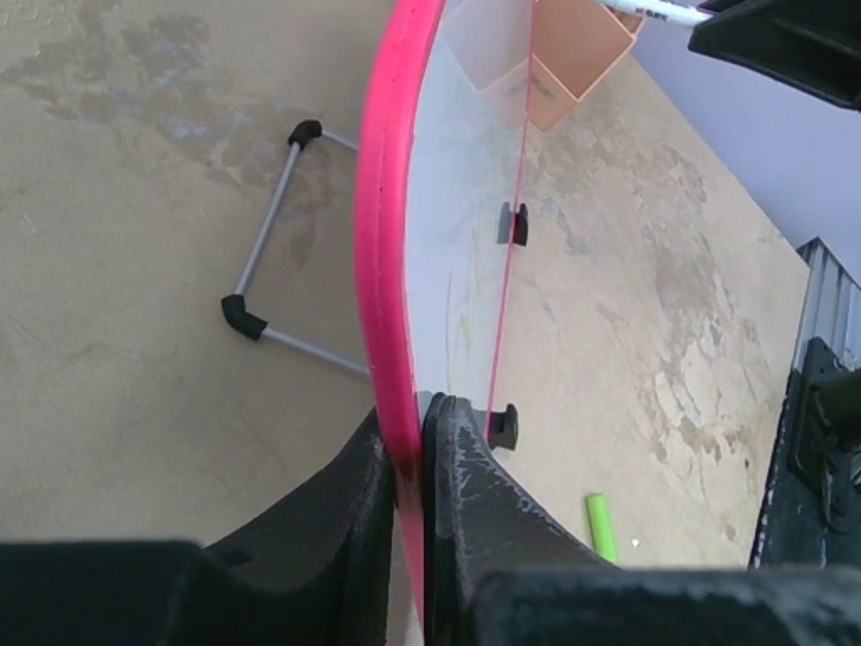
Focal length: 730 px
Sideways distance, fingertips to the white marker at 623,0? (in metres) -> From here, 0.081 metres right.
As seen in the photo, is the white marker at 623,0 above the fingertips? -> Yes.
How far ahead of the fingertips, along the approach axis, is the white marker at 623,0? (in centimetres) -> 24.0 centimetres more.
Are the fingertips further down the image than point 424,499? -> No.
